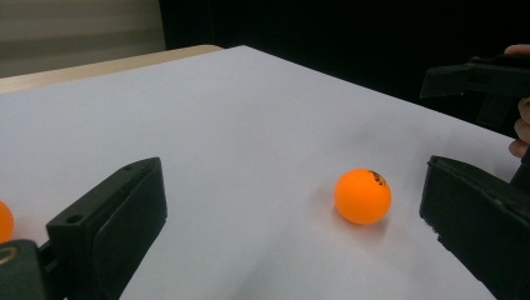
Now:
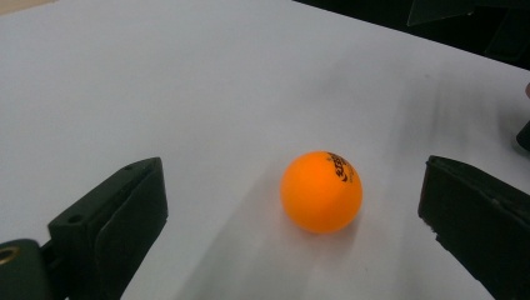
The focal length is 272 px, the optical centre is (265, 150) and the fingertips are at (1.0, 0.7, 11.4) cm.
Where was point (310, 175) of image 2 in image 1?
[356, 180]
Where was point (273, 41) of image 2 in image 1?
[316, 103]
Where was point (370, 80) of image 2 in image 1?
[393, 136]
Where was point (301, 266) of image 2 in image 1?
[345, 249]
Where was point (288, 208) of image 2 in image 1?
[339, 204]
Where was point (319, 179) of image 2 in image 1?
[363, 182]
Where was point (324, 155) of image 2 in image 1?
[366, 170]
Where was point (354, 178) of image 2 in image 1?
[386, 185]
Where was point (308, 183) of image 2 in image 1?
[356, 184]
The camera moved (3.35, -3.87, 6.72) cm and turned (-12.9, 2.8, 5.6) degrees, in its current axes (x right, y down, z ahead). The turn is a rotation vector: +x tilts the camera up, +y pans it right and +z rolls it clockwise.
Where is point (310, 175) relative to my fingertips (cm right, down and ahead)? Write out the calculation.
In image 1: (356, 180)
Lens distortion: small
Without the rotation = (356, 180) rotated by (12.9, -2.8, -5.6) degrees = (341, 110)
Shift in y = 110 - 175 = -65 px
Pixels from centre = 110 - 150 = -40 px
Depth = (focal length · move down - pixels from centre · move ahead) / shift = (272 · (-3.87) - (-40) · 6.72) / (-65) = (-1052.64 - (-268.8)) / (-65) = -783.84 / (-65) = 12.1 cm
Right of the camera = (x - centre x) · depth / focal length = (310 - 265) · 12.1 / 272 = 2.0 cm
Down from the camera = (y - centre y) · depth / focal length = (175 - 150) · 12.1 / 272 = 1.1 cm
From the fingertips = (right, down, depth) - fingertips = (2.0, 1.1, 12.1) - (1.0, 0.7, 11.4) = (1.0, 0.4, 0.7) cm
Is that point where the fingertips would close? maybe
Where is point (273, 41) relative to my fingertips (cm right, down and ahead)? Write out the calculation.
In image 1: (316, 103)
Lens distortion: small
Without the rotation = (316, 103) rotated by (12.9, -2.8, -5.6) degrees = (297, 32)
Shift in x = 297 - 273 = 24 px
Pixels from centre = 297 - 265 = 32 px
Depth = (focal length · move right - pixels from centre · move ahead) / shift = (272 · 3.35 - 32 · 6.72) / 24 = (911.2 - 215.04) / 24 = 696.16 / 24 = 29.0 cm
Right of the camera = (x - centre x) · depth / focal length = (273 - 265) · 29.0 / 272 = 0.9 cm
Down from the camera = (y - centre y) · depth / focal length = (41 - 150) · 29.0 / 272 = -11.6 cm
From the fingertips = (right, down, depth) - fingertips = (0.9, -11.6, 29.0) - (1.0, 0.7, 11.4) = (-0.1, -12.3, 17.6) cm
Is that point where the fingertips would close? no
